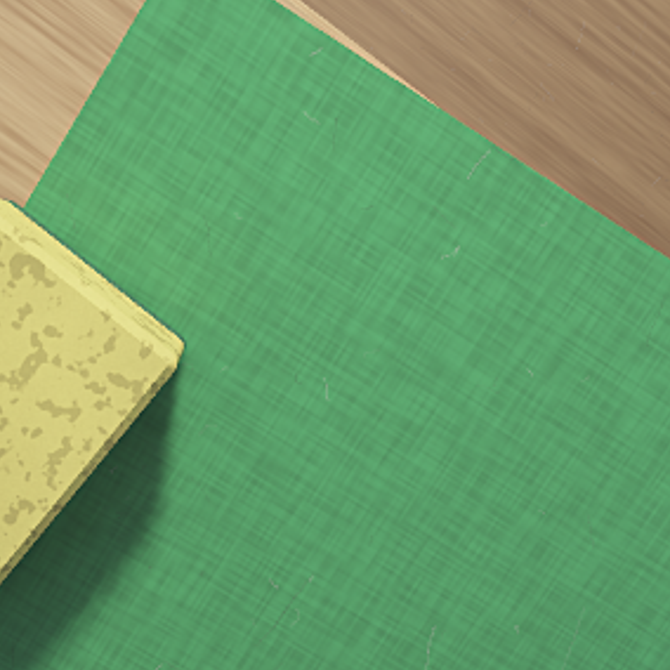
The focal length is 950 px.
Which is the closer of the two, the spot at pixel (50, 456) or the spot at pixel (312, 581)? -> the spot at pixel (50, 456)
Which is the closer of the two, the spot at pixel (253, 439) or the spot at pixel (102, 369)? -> the spot at pixel (102, 369)
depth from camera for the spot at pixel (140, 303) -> 231 millimeters
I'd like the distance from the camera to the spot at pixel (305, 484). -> 244 millimeters
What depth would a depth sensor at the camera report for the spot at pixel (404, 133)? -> 234 millimeters
